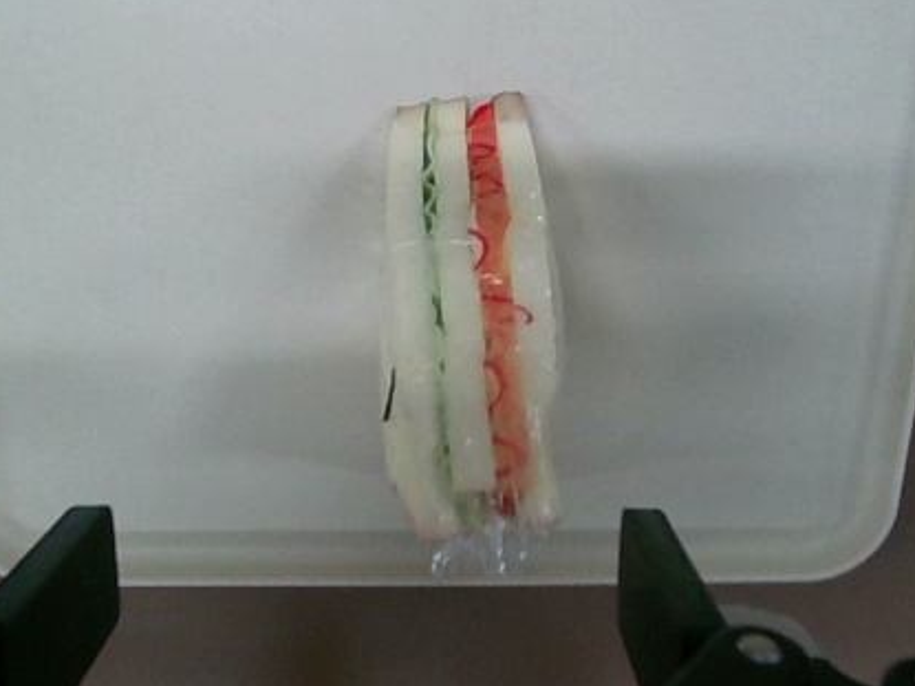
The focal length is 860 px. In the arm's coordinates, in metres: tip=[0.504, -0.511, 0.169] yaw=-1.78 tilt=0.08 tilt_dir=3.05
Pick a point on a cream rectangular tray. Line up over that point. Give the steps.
Cream rectangular tray: at (124, 148)
Where the gripper would land: (392, 340)
Error right in the image: about -0.098 m
Error up in the image: about 0.050 m
Image right, in the arm's axes = (cos(yaw), sin(yaw)) = (cos(-1.78), sin(-1.78)) = (-0.208, -0.978)
Image up, in the arm's axes = (-sin(yaw), cos(yaw)) = (0.978, -0.208)
Move = error right * image right + error up * image up = -0.098 * (-0.208, -0.978) + 0.050 * (0.978, -0.208) = (0.069, 0.085) m
New position = tip + move = (0.504, -0.511) + (0.069, 0.085) = (0.573, -0.426) m
Length of the move = sqrt(0.069^2 + 0.085^2) = 0.109 m
Already lined up (within 0.02 m)? 0.109 >= 0.02, so no
